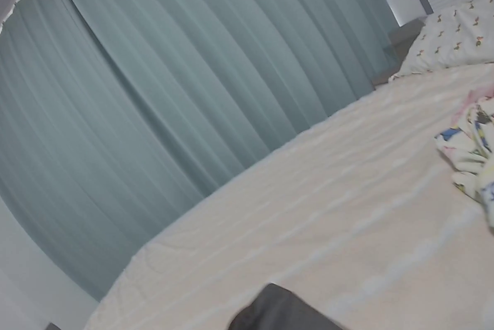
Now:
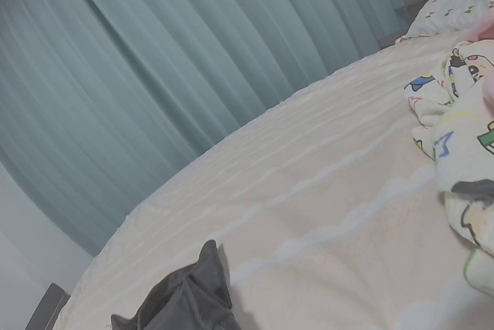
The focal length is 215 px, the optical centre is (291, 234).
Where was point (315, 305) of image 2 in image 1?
[423, 323]
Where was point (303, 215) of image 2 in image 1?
[377, 252]
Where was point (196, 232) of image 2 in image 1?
[249, 275]
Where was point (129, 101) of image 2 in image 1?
[134, 141]
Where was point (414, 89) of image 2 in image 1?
[445, 139]
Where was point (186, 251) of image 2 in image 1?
[243, 295]
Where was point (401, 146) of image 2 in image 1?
[442, 188]
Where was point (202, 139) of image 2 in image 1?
[206, 180]
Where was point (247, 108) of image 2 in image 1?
[248, 148]
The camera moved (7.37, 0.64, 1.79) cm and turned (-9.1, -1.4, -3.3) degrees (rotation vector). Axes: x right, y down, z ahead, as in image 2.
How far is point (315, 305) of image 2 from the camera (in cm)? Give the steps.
In image 1: (423, 323)
Lens distortion: too large to triangulate
Estimated depth ≈ 10.9 cm
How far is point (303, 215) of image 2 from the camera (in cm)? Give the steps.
In image 1: (377, 252)
Lens distortion: small
With the camera's turn undone = (377, 252) rotated by (9.1, 1.4, 3.3) degrees = (383, 223)
Shift in x = 383 - 303 = 80 px
Pixels from centre = 383 - 291 = 92 px
Depth = (focal length × move right - pixels from centre × move ahead) / shift = (215 × 7.37 - 92 × 1.79) / 80 = (1584.55 - 164.68) / 80 = 1419.87 / 80 = 17.7 cm
